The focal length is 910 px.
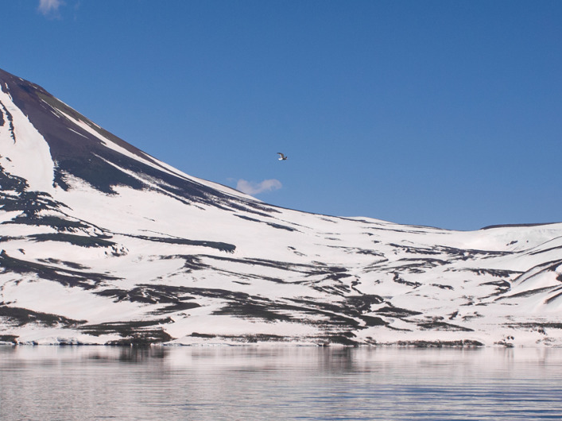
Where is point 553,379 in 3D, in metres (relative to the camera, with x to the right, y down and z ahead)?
(22.87, 14.23, 75.63)

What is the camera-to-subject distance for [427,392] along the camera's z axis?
58618 mm

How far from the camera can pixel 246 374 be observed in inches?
3095

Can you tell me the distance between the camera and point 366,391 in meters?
59.6

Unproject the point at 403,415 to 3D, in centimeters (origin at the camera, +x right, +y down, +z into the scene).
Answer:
(597, 1000, 4364)

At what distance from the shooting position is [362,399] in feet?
172

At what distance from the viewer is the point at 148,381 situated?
67.2m

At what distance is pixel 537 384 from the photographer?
222ft

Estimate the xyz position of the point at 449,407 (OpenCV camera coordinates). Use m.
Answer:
(8.95, 10.51, 47.59)

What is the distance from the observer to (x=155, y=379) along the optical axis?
70368mm

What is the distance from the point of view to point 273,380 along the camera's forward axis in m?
70.7

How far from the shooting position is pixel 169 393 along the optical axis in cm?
5589
